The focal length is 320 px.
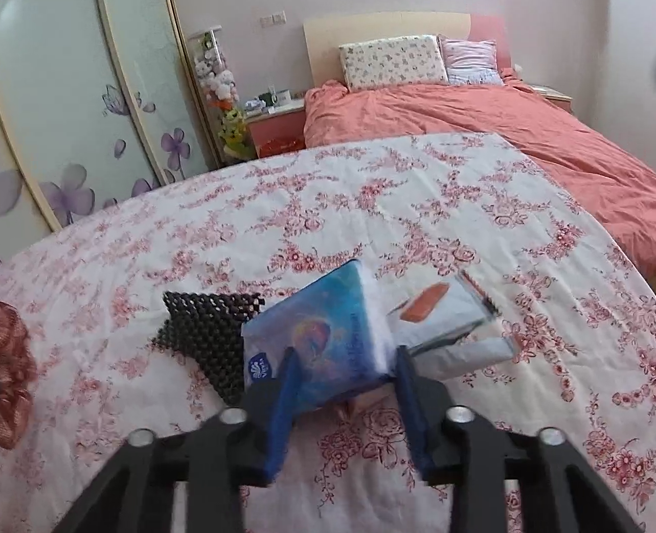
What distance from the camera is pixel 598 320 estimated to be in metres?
0.136

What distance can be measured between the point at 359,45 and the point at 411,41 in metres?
0.353

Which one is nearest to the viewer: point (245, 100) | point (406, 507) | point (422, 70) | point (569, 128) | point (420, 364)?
point (406, 507)

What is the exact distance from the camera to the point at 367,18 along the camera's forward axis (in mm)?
1646

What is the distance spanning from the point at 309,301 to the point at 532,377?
0.117 meters

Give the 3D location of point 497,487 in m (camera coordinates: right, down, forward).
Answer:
(0.033, 0.043, 0.044)

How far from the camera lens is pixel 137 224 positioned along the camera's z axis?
34.2 cm

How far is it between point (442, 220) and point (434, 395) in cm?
17.7

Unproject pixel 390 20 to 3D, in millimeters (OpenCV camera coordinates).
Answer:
(396, -1708, 1641)

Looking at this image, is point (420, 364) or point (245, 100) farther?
point (245, 100)

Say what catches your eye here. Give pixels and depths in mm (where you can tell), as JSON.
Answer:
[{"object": "black mesh mat", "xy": [201, 327]}, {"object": "coral cover", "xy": [503, 128], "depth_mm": 1078}, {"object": "white wrapper", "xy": [452, 327], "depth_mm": 134}, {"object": "blue tissue pack", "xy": [316, 340], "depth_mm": 117}]

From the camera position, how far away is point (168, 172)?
5.438ft

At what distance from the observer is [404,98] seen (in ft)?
5.023

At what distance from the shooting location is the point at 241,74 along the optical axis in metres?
1.955

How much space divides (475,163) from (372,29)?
6.757 feet

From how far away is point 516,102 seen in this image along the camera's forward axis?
4.398 feet

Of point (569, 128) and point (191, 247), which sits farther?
point (569, 128)

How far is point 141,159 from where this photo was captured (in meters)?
1.425
